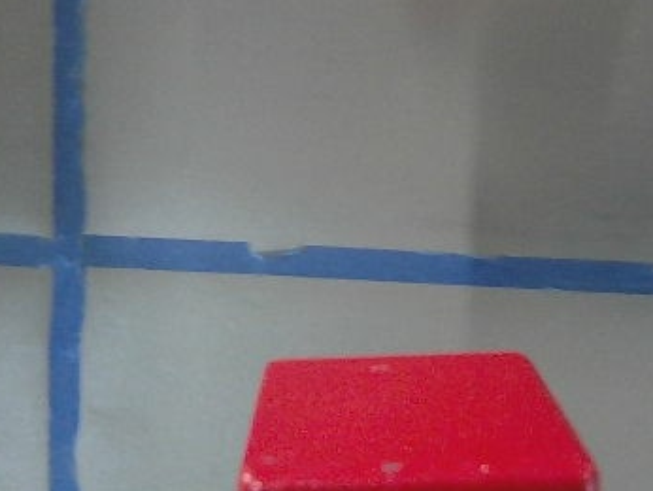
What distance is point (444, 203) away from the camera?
0.262 metres

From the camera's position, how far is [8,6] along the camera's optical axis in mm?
255

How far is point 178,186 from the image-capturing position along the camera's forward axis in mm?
263

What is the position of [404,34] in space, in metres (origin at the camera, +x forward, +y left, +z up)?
(0.253, -0.022, 0.060)

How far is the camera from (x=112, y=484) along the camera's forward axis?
281 mm

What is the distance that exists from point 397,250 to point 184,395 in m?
0.081

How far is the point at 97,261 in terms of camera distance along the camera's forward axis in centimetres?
26.8

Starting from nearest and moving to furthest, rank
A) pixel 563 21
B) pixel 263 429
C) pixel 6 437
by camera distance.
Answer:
1. pixel 263 429
2. pixel 563 21
3. pixel 6 437

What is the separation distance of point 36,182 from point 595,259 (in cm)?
16.9

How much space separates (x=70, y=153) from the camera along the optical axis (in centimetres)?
26.2

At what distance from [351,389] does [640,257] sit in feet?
0.488

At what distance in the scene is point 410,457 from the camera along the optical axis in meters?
0.124

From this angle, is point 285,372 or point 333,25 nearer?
point 285,372

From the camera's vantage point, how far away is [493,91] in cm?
25.5

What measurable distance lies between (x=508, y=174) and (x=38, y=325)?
15.0cm

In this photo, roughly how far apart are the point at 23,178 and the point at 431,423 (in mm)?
174

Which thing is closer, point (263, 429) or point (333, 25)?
point (263, 429)

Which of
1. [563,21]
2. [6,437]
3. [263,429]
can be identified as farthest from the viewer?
[6,437]

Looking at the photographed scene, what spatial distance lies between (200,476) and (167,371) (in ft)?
0.121

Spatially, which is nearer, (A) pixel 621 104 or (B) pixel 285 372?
(B) pixel 285 372

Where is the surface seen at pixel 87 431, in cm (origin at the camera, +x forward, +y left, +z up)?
(27.8, 7.6, -5.9)

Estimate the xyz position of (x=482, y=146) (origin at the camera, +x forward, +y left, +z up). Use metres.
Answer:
(0.258, -0.046, 0.029)

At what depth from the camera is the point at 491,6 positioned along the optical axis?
0.823ft
